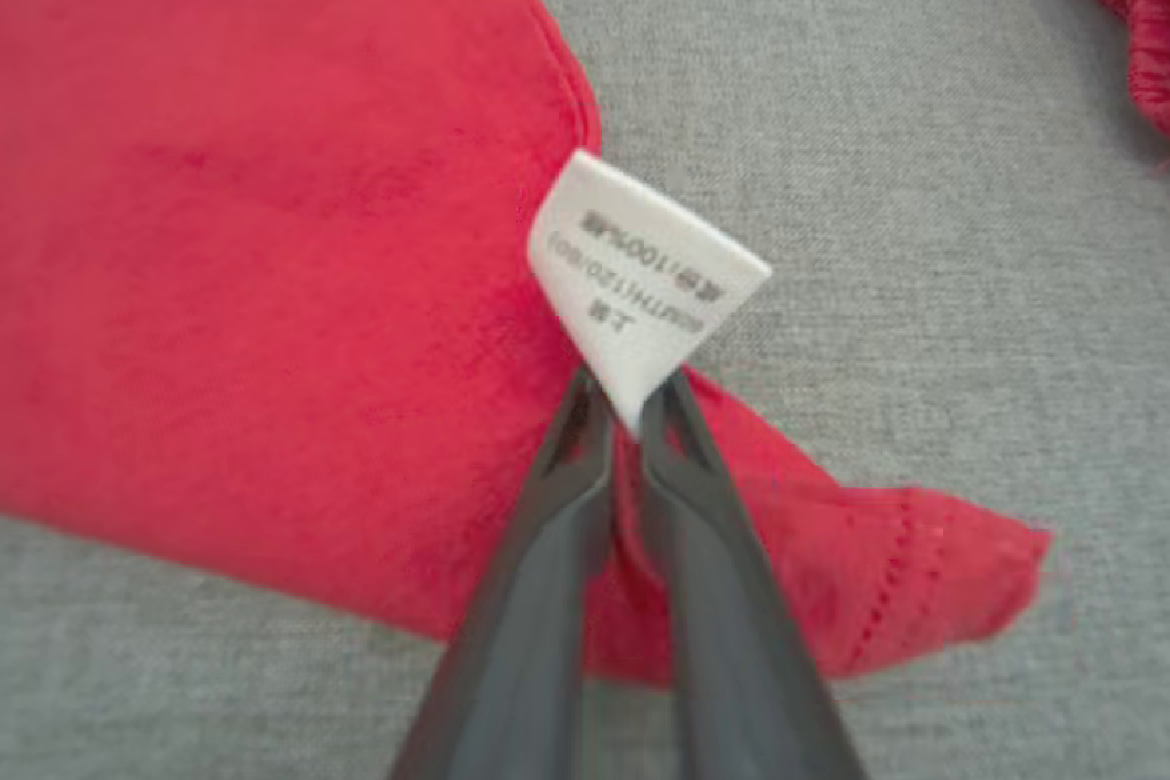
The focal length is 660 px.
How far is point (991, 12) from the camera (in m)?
0.154
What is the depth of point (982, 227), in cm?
12.3
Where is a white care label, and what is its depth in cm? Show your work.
Pixel: (642, 274)
Edges: (537, 211), (698, 347)
Apparent span = sqrt((698 - 537)**2 + (347 - 211)**2) = 211 px
Physical span ~ 2.5 cm
Depth = focal length * physical span / apparent span = 660 * 2.5 / 211 = 7.8 cm
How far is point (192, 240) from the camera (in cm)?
9.4
